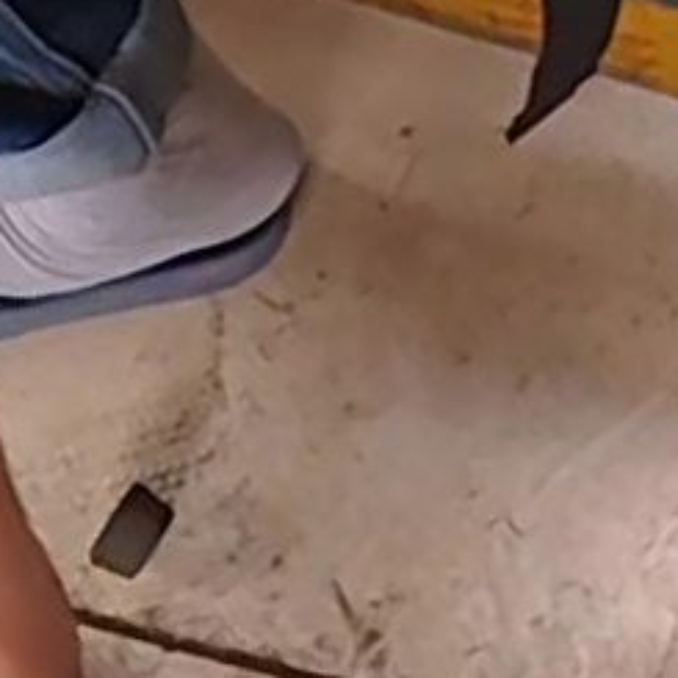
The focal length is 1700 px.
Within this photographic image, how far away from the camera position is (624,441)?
688mm

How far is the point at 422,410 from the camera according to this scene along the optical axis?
688mm

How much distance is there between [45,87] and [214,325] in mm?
189

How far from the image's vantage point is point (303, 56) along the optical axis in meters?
0.75

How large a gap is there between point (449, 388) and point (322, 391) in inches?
2.01

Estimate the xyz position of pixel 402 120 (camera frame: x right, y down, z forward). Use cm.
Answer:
(2.7, -9.3, 73.3)

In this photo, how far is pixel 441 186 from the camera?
2.373 ft

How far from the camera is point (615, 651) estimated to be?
65.8 cm

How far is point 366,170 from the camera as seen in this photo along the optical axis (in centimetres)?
72.4

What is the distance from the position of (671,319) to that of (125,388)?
224mm

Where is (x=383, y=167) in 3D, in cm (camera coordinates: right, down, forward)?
(1.8, -7.2, 72.4)

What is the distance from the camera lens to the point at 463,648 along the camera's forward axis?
65.5 cm

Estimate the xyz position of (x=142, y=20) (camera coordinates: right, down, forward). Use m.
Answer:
(-0.062, -0.100, 0.532)

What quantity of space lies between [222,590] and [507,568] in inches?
4.36

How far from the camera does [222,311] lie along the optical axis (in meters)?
0.70

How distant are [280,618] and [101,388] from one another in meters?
0.12

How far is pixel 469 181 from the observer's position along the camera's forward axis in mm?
725
